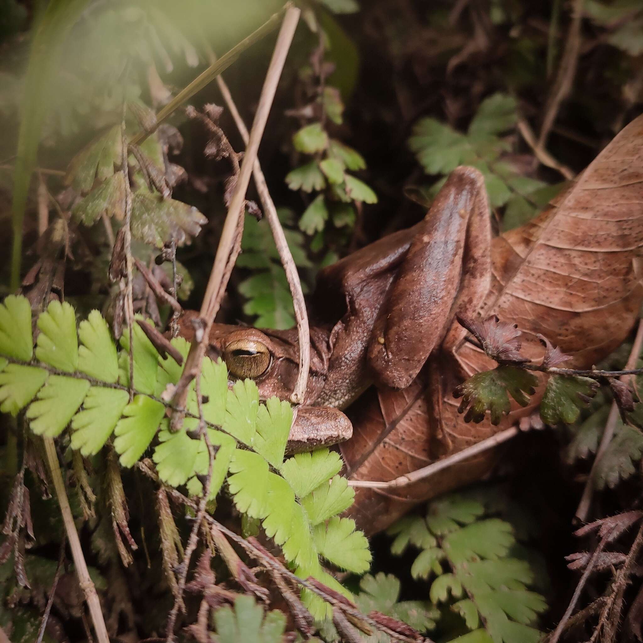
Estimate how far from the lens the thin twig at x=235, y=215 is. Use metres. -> 0.088 m.
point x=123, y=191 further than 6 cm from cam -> Yes.
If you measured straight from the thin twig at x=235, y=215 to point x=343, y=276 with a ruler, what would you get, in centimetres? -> 4.1 cm.
